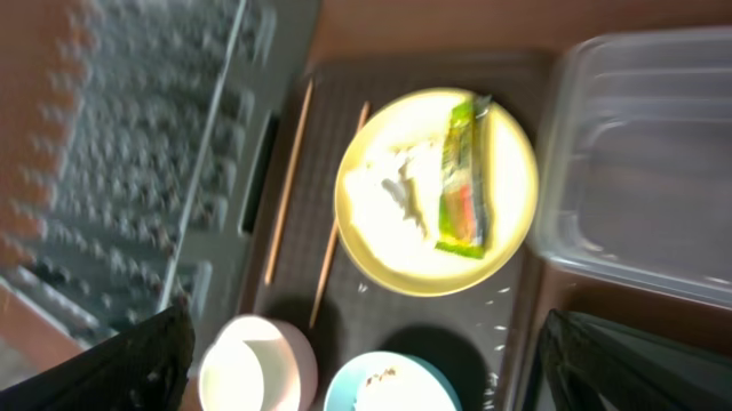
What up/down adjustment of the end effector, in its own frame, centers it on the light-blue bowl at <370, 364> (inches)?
Move the gripper 8 in down.
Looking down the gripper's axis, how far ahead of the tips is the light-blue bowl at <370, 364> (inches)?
That'd be 7 in.
